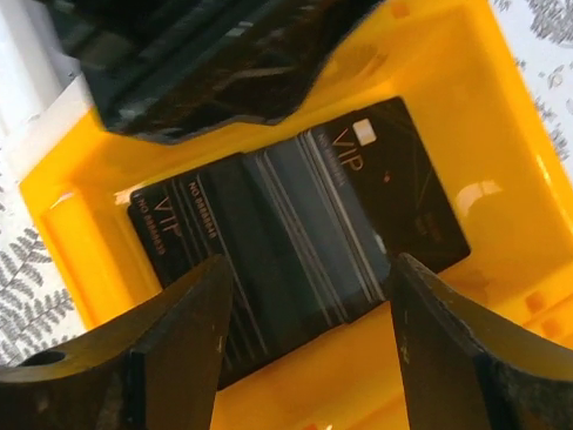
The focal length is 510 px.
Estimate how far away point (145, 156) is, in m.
0.194
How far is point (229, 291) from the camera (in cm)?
14.6
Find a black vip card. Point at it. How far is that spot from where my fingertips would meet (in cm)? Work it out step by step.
Where the fingertips would meet: at (308, 265), depth ~ 14.9 cm
Black vip card: at (311, 208), depth ~ 23.0 cm
Forward = object depth - fingertip depth = 23.0 - 14.9 = 8.1 cm
Right of the fingertips ~ 0.1 cm
Down from the fingertips ~ -1.6 cm
Distance = sqrt(forward**2 + right**2 + down**2) = sqrt(8.1**2 + 0.1**2 + (-1.6)**2) = 8.3 cm
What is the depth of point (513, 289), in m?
0.182
